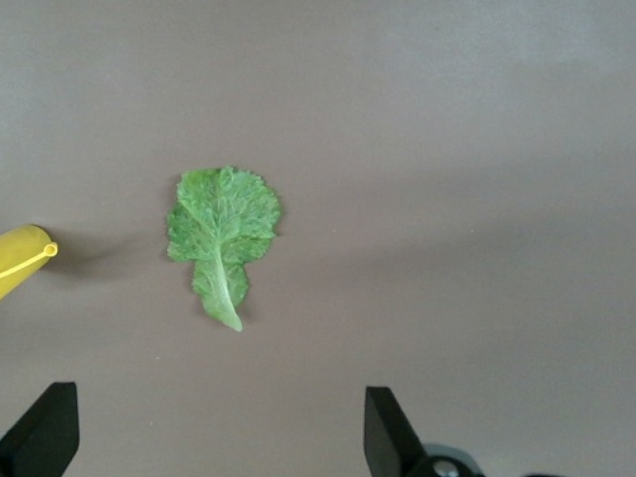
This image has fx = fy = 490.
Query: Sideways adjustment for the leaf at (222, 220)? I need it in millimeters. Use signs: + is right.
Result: -23
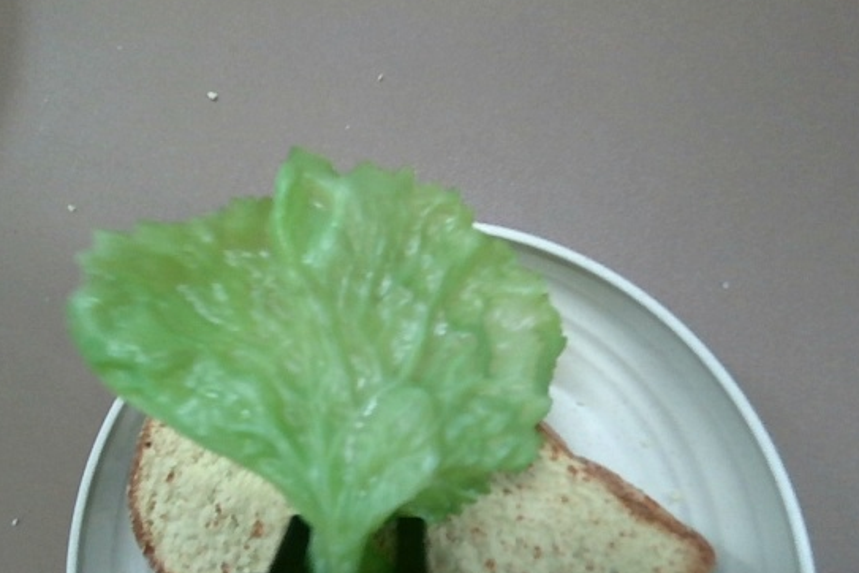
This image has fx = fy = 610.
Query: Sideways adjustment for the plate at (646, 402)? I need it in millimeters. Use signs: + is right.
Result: 77
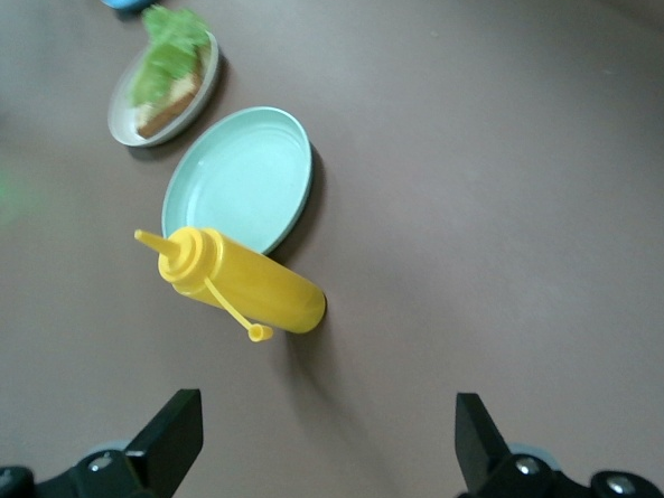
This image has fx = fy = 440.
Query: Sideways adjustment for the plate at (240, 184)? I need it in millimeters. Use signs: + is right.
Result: -122
